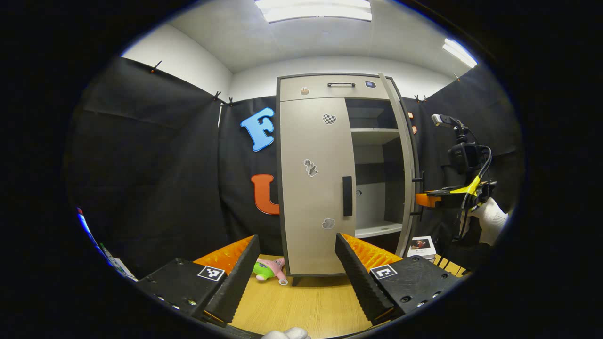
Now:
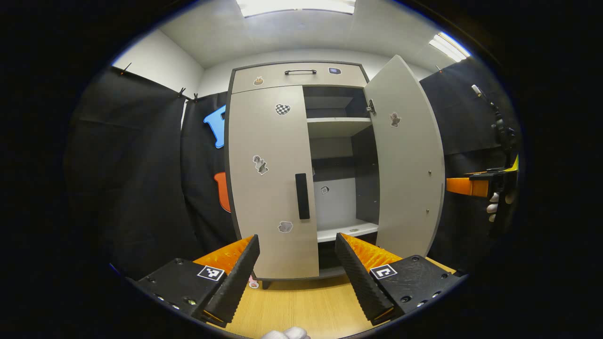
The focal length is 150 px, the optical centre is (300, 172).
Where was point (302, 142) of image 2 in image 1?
[347, 149]
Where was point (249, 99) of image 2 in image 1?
[298, 108]
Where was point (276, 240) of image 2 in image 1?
[318, 236]
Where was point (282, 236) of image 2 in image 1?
[323, 232]
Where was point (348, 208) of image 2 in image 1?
[378, 209]
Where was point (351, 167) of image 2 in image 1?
[381, 173]
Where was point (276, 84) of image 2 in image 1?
[321, 95]
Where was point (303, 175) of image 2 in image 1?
[349, 177]
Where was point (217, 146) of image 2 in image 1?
[255, 149]
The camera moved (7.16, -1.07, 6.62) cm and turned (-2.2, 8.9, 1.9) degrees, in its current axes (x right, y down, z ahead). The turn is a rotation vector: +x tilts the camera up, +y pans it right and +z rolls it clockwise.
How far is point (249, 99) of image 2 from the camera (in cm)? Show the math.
Same point in image 1: (298, 108)
Lens distortion: too large to triangulate
Estimated depth ≈ 42.2 cm
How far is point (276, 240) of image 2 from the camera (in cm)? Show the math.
Same point in image 1: (318, 236)
Lens distortion: too large to triangulate
Estimated depth ≈ 43.2 cm
